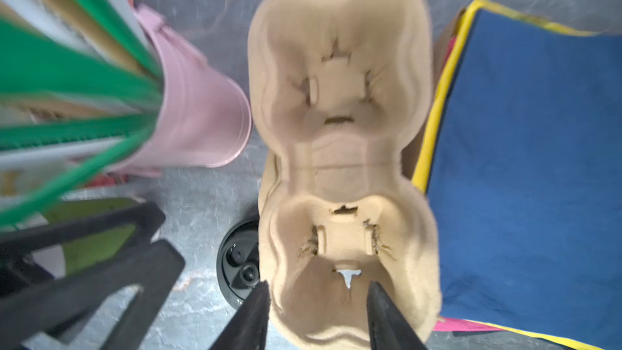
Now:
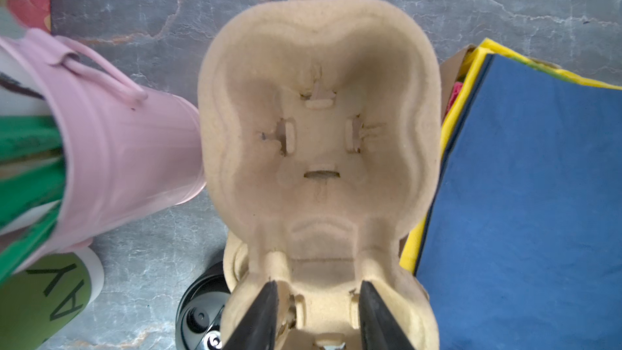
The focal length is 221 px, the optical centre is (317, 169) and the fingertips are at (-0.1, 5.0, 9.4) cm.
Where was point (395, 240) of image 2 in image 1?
[397, 150]
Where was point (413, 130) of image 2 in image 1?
[408, 60]
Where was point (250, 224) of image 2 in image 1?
[283, 143]
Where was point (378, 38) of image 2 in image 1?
out of view
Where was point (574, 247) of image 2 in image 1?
[576, 186]
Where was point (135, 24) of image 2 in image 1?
[193, 22]
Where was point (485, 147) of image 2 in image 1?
[481, 92]
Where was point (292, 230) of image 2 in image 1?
[315, 148]
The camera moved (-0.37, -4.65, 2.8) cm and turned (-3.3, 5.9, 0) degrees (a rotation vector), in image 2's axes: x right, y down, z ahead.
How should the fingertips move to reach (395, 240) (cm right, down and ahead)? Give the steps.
Same point in image 1: (397, 150)
Lens distortion: small
With the camera's turn undone = (397, 150) rotated by (3.3, -5.9, 0) degrees = (373, 138)
Parallax in y = 138 − 240 = -102 px
Pixels from centre = 138 − 169 = -31 px
Depth = (focal length × move down − pixels from centre × move ahead) ÷ parallax = (221 × (-4.65) − (-31) × 2.8) ÷ (-102) = (-1027.65 − (-86.8)) ÷ (-102) = -940.85 ÷ (-102) = 9.2 cm
Right of the camera ≈ 3.3 cm
Down from the camera ≈ 2.8 cm
From the fingertips = (right, down, depth) − fingertips = (3.3, 2.8, 9.2) − (-0.1, 5.0, 9.4) = (3.4, -2.2, -0.2) cm
Between the fingers? no
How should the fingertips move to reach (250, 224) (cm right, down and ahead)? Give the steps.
Same point in image 1: (283, 143)
Lens distortion: small
With the camera's turn undone = (283, 143) rotated by (3.3, -5.9, 0) degrees = (259, 129)
Parallax in y = 129 − 224 = -95 px
Pixels from centre = 129 − 169 = -40 px
Depth = (focal length × move down − pixels from centre × move ahead) ÷ parallax = (221 × (-4.65) − (-40) × 2.8) ÷ (-95) = (-1027.65 − (-112)) ÷ (-95) = -915.65 ÷ (-95) = 9.6 cm
Right of the camera = (x − centre x) × depth ÷ focal length = (250 − 317) × 9.6 ÷ 221 = -2.9 cm
Down from the camera = (y − centre y) × depth ÷ focal length = (224 − 169) × 9.6 ÷ 221 = 2.4 cm
From the fingertips = (right, down, depth) − fingertips = (-2.9, 2.4, 9.6) − (-0.1, 5.0, 9.4) = (-2.8, -2.6, 0.2) cm
Between the fingers? no
